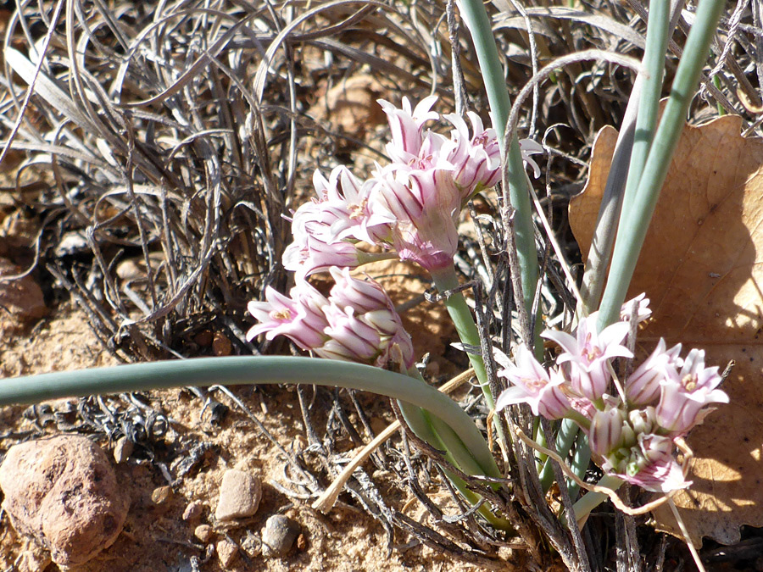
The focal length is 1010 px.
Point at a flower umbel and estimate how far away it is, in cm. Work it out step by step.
Location: (400, 195)
Opposite edges: (286, 266), (532, 141)
Span in the image = √((532 - 286)² + (266 - 141)²) = 276 px
Physical span ≈ 4.2 cm
Distance = focal length · physical span / span in the image = 1010 · 4.2 / 276 = 15.4 cm
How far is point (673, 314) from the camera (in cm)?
17.3
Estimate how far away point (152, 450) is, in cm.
19.9
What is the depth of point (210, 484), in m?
0.193
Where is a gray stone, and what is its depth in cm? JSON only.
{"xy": [238, 495], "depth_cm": 18.8}
